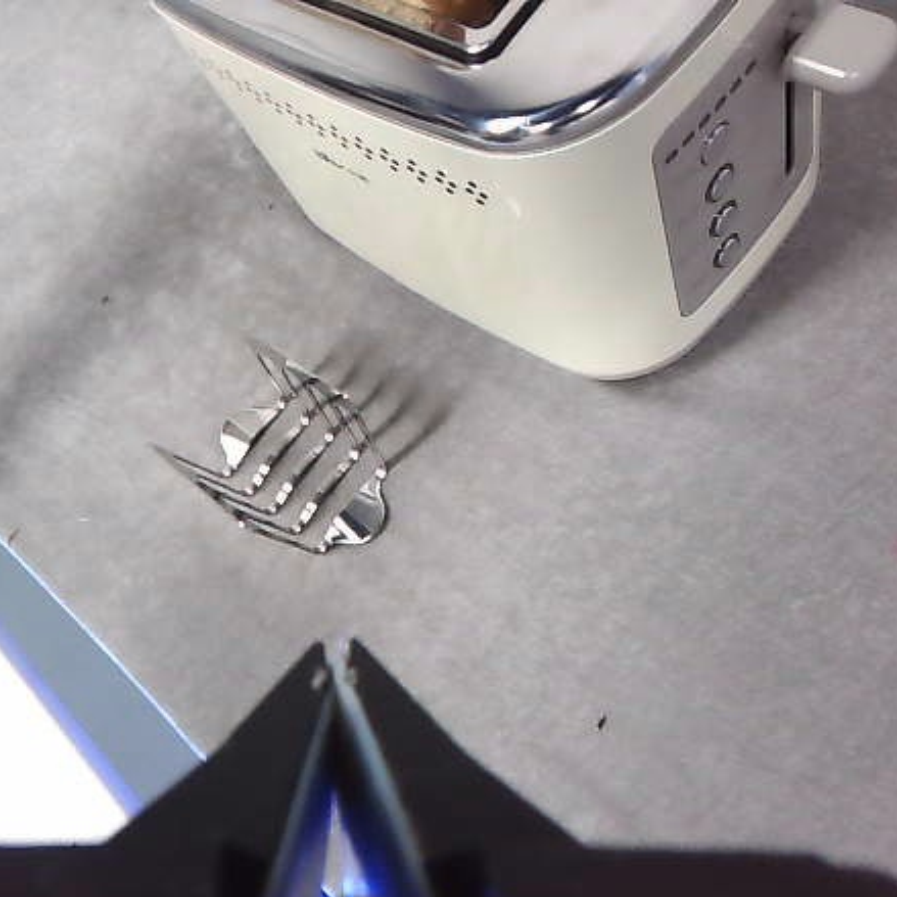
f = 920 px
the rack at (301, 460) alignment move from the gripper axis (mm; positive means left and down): [+19, +89]
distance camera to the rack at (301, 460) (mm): 482
